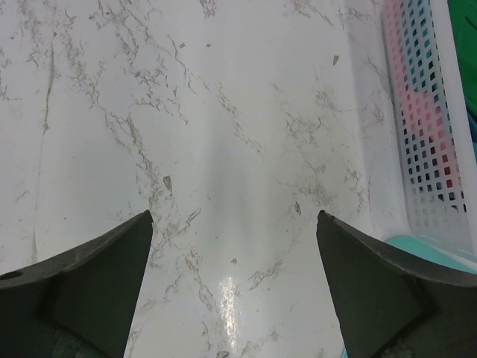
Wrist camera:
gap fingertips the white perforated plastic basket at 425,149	215 mm
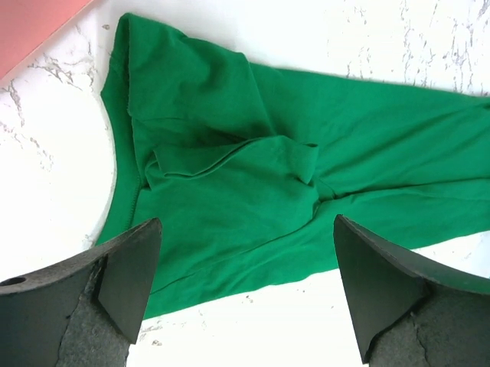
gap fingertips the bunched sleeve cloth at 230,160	110 mm
